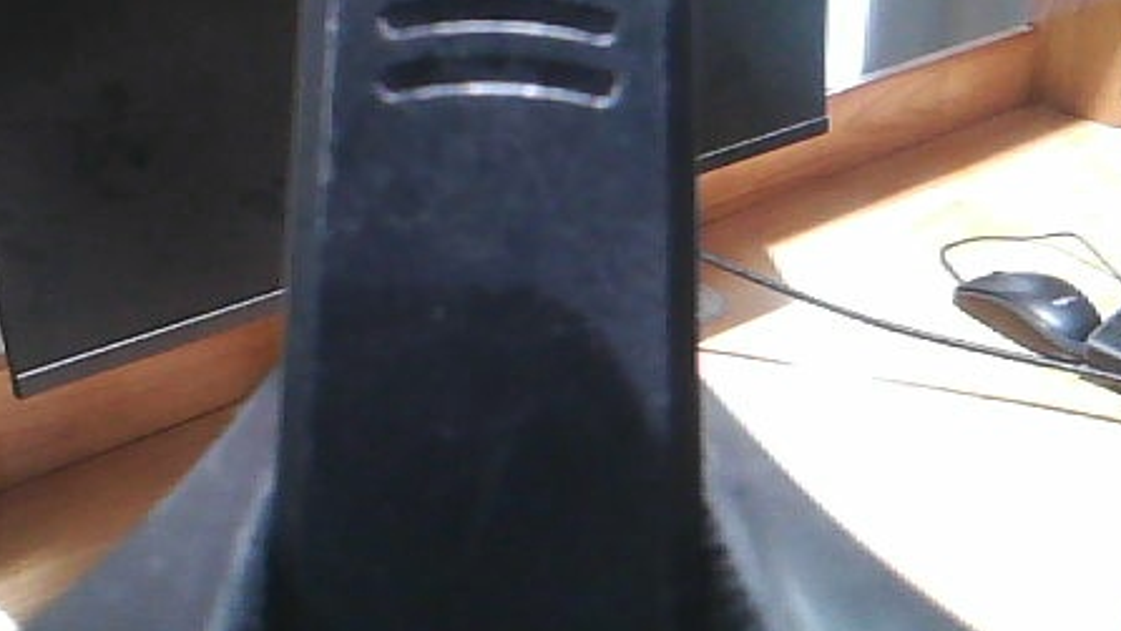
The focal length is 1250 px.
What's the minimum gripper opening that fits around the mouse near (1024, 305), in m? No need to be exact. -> 0.05m
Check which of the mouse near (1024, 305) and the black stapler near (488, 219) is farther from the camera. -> The mouse
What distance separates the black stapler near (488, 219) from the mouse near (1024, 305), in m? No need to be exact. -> 0.86m
